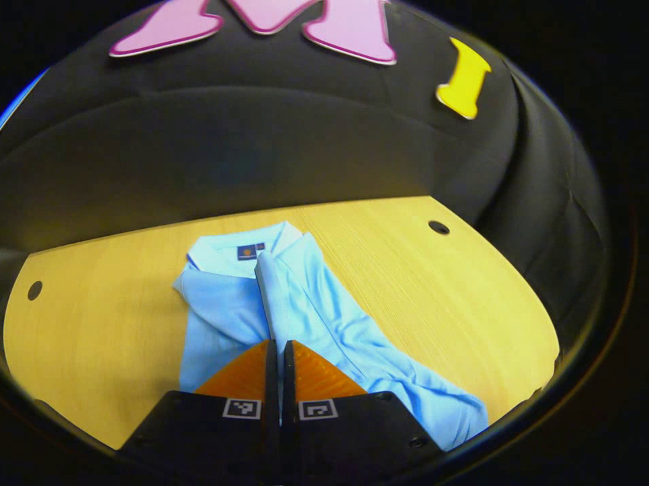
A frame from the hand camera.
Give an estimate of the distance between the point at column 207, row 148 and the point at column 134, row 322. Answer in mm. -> 264mm
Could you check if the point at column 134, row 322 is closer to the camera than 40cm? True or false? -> true
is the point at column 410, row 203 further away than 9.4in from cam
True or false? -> true
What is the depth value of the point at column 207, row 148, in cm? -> 21.8cm
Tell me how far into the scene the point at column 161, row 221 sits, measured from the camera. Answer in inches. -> 11.3in
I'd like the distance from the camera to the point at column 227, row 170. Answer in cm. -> 26.4cm
